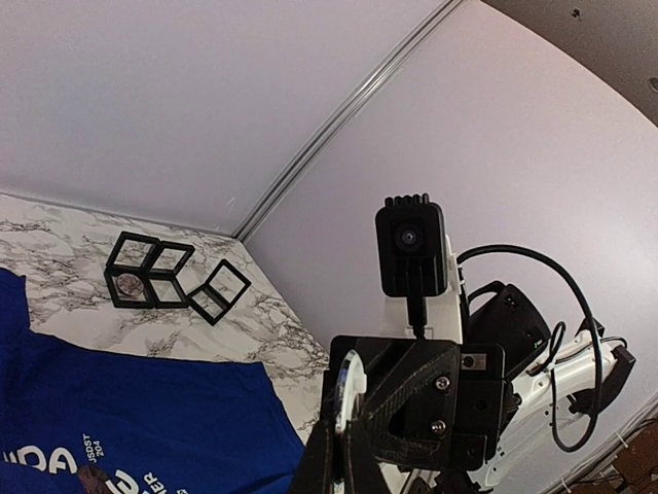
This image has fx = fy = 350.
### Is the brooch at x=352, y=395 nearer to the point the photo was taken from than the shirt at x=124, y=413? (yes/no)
Yes

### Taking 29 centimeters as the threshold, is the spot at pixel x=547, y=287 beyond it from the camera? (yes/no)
Yes

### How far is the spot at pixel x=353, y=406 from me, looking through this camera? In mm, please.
94

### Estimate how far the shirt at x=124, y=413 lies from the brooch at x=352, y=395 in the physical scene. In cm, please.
34.7

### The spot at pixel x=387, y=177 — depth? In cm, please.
80.1

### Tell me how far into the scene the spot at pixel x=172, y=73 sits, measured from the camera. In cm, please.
48.2

